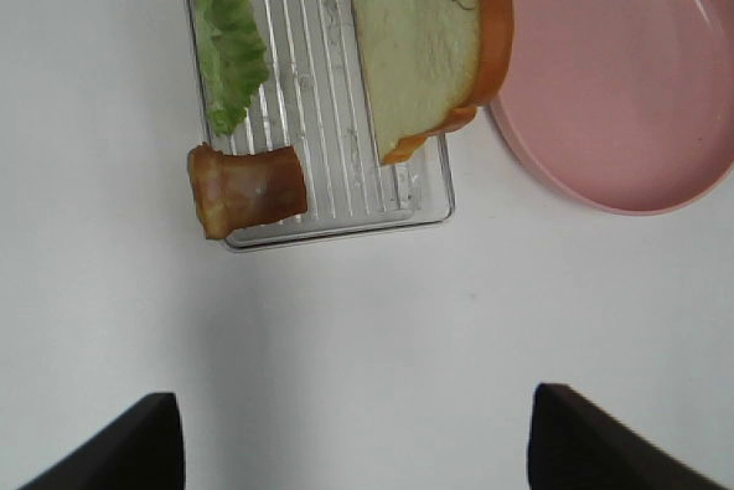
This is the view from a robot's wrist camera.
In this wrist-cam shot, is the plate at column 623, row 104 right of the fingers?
yes
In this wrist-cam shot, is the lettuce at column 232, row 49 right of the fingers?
no
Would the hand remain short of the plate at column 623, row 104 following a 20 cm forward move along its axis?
yes
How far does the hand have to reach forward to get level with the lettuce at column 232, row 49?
28.3 cm
